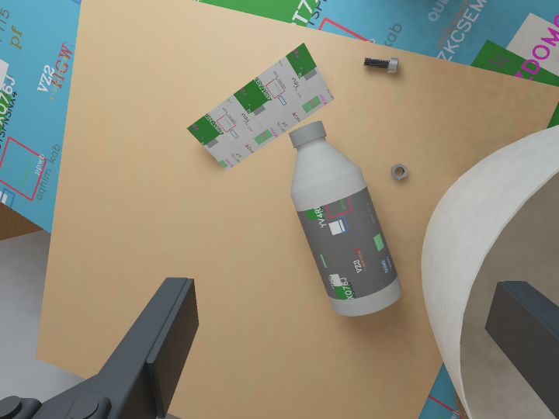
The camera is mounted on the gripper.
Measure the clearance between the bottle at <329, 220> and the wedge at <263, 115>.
2.0 centimetres
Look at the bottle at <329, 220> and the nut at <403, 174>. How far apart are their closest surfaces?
3.0 centimetres
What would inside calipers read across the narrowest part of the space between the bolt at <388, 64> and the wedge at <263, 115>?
3.4 centimetres
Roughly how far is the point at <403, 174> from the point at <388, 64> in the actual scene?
9.5 centimetres
